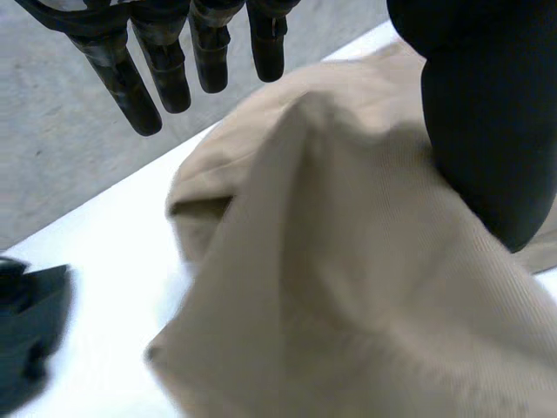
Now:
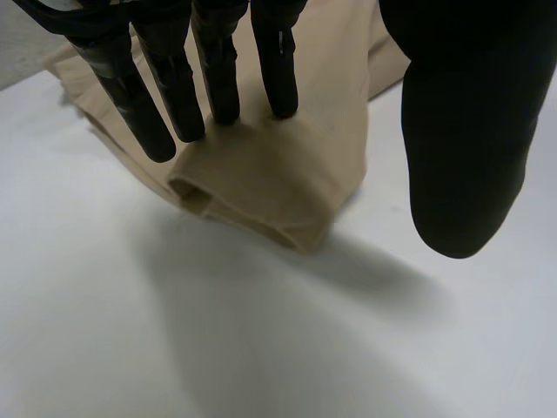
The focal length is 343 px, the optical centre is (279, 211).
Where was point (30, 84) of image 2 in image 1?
[119, 189]
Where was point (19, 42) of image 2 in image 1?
[113, 155]
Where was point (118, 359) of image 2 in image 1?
out of view
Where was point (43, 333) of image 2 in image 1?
out of view
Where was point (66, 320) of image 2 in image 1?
out of view
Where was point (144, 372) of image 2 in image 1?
out of view
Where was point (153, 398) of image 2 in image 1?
out of view
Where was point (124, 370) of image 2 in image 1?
out of view
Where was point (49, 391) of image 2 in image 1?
out of view
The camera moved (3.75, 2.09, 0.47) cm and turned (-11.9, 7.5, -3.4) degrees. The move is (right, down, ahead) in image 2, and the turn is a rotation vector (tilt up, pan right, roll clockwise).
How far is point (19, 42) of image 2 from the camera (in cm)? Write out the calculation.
Match in image 1: (113, 155)
Lens distortion: small
Without the rotation = (113, 155) rotated by (11.9, -7.5, 3.4) degrees = (47, 57)
Parallax in x = 47 - 19 = 28 px
Pixels from centre = 47 - 279 = -232 px
Depth = (focal length · move right - pixels from centre · move ahead) / parallax = (343 · 3.75 - (-232) · 0.47) / 28 = (1286.25 - (-109.04)) / 28 = 1395.29 / 28 = 49.8 cm
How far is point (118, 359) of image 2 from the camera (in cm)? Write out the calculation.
Match in image 1: out of view, so can't triangulate
Depth ≈ 14.0 cm
